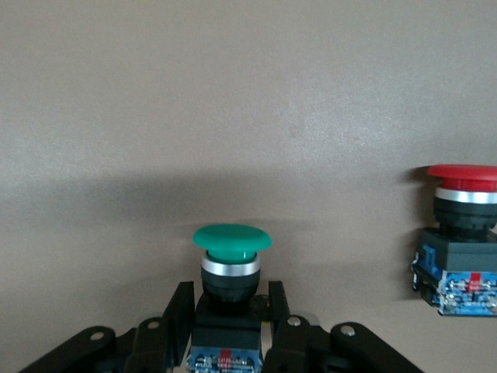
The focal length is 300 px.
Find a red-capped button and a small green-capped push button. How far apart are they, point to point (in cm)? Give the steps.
Red-capped button: pixel (468, 178), depth ≈ 14.5 cm
Small green-capped push button: pixel (231, 244), depth ≈ 13.8 cm
Gap in the image plane ≈ 11.8 cm
Depth gap = 14.5 - 13.8 = 0.7 cm
Distance = sqrt(gap in the image plane^2 + depth gap^2) = sqrt(11.8^2 + 0.7^2) = 11.8 cm
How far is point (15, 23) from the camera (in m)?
0.166
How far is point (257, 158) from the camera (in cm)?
17.0
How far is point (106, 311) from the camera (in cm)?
18.0
